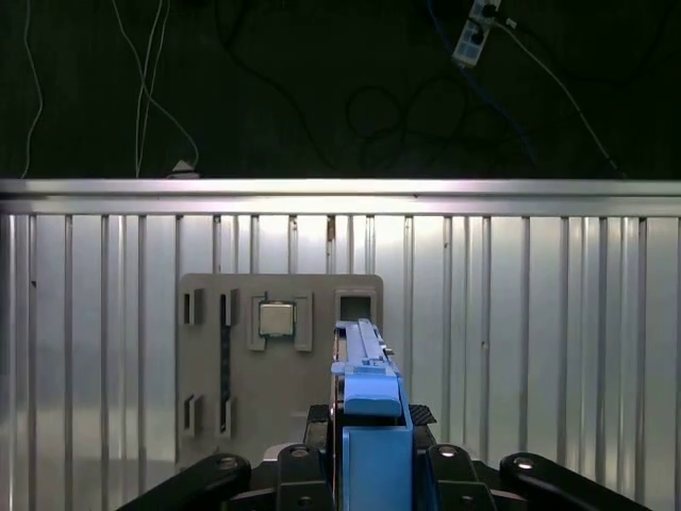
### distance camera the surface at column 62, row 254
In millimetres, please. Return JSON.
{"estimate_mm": 443}

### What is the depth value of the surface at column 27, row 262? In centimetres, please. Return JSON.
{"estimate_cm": 44.4}

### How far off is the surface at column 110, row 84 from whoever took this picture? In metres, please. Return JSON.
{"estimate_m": 1.301}

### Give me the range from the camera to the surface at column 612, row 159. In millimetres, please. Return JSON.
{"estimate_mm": 1238}

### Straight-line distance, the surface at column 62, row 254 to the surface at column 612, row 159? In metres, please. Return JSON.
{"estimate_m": 1.393}

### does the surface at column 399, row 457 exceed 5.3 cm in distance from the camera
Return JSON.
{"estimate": true}

